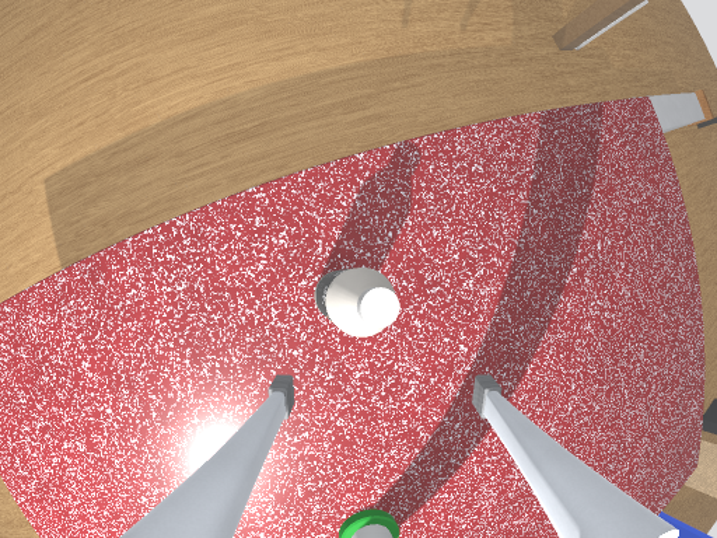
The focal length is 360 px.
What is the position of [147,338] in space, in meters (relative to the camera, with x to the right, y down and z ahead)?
(-0.263, 0.087, 0.391)

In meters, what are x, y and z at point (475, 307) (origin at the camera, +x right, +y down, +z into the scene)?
(0.164, 0.054, 0.485)

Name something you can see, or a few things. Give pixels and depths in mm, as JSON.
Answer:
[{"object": "bottle", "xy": [346, 297], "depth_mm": 291}]

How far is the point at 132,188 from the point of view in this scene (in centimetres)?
94.3

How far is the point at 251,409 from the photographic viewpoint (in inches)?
16.40

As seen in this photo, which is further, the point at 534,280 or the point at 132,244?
the point at 534,280

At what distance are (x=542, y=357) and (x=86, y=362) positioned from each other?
670mm

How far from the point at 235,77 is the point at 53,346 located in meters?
0.986

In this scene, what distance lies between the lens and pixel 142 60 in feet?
3.094

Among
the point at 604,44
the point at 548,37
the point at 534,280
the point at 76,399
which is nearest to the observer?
the point at 76,399

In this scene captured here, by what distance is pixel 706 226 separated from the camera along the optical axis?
1.617 metres

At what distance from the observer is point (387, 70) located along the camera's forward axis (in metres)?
1.129

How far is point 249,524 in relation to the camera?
0.408 meters

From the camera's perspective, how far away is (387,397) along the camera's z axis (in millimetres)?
455

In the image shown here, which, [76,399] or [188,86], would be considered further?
[188,86]

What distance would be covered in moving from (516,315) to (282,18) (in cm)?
122.3

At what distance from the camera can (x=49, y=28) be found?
2.747ft

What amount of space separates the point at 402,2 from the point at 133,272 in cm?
139.3
